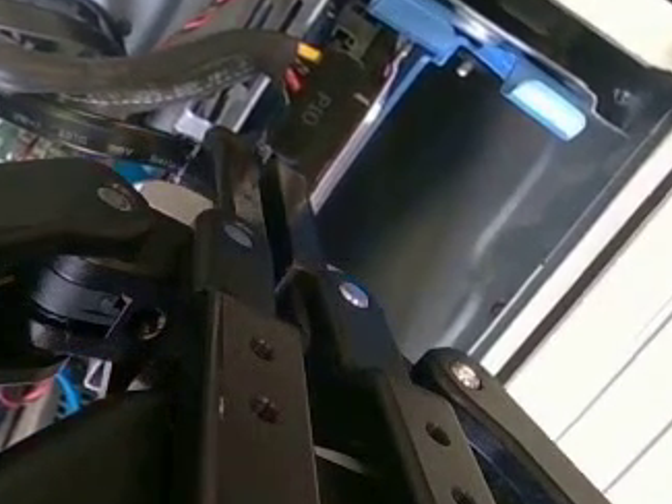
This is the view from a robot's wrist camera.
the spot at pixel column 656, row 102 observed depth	6.5 in
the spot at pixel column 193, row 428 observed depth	3.2 in
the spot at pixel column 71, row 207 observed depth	4.0 in
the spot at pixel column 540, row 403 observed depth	15.1 in
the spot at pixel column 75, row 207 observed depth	4.1 in
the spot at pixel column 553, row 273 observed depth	6.9 in
